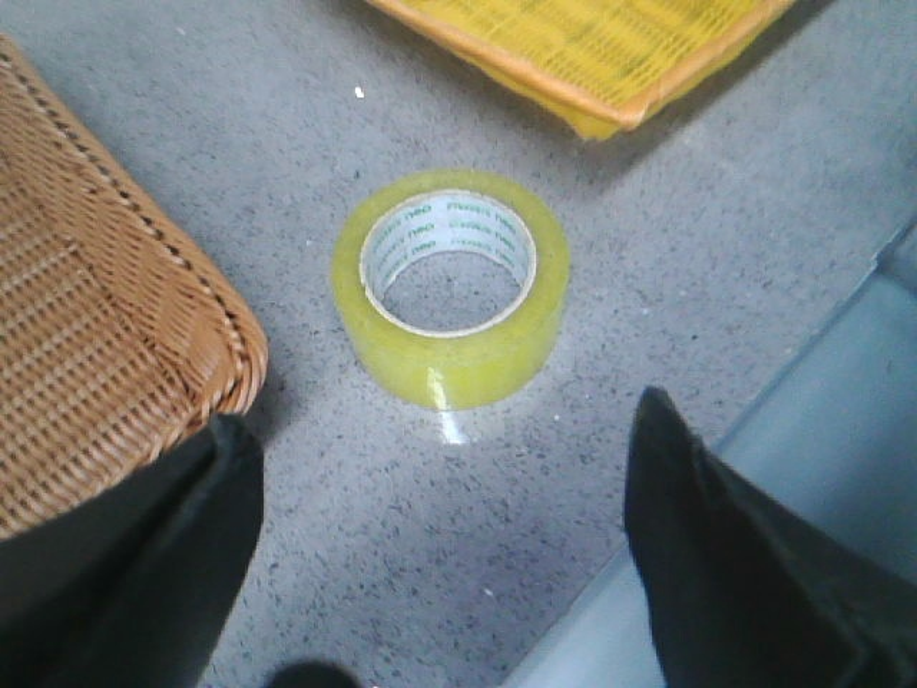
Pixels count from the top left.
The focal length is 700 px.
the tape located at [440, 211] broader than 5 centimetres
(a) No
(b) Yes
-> b
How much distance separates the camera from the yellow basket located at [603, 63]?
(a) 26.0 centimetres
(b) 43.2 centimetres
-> b
